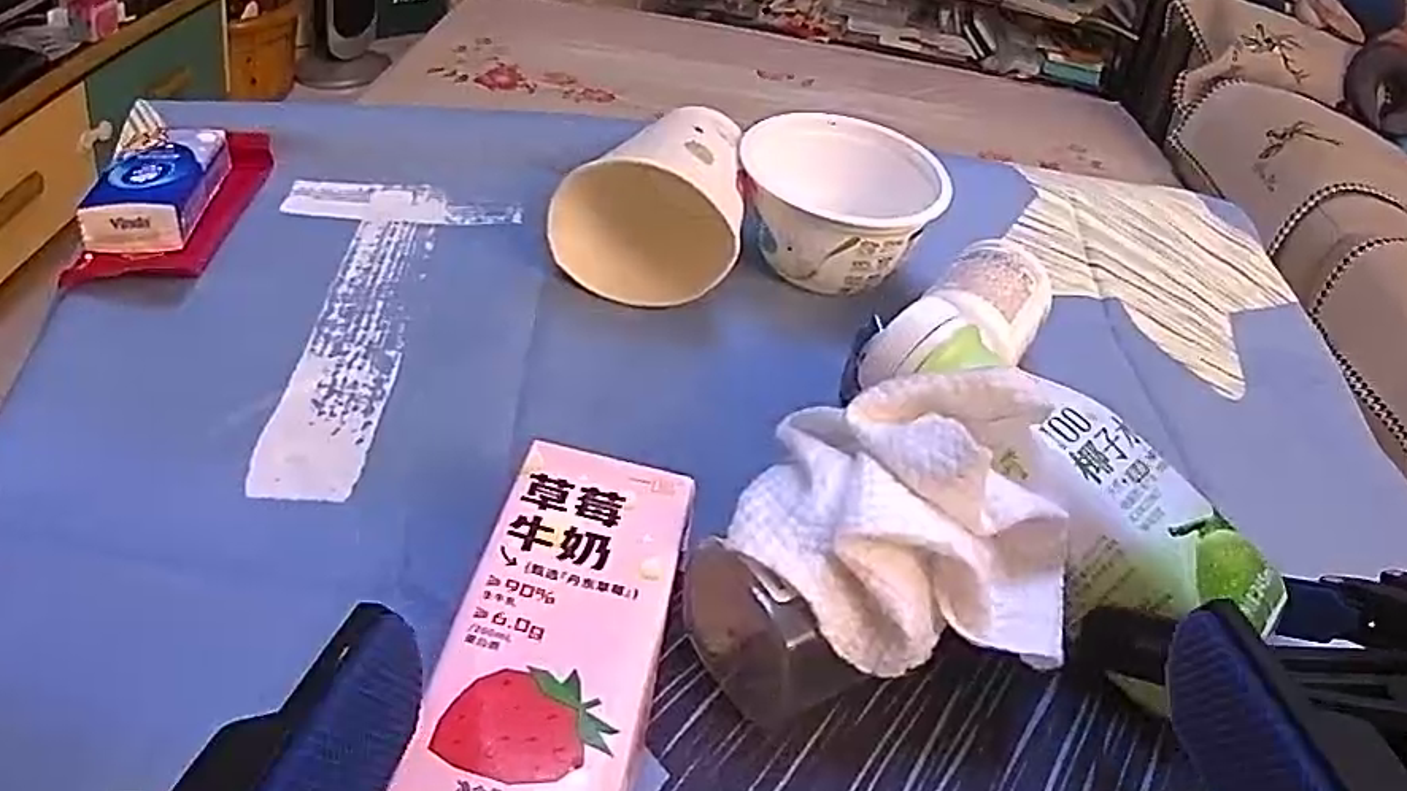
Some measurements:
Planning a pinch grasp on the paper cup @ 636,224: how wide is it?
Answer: 3.3 inches
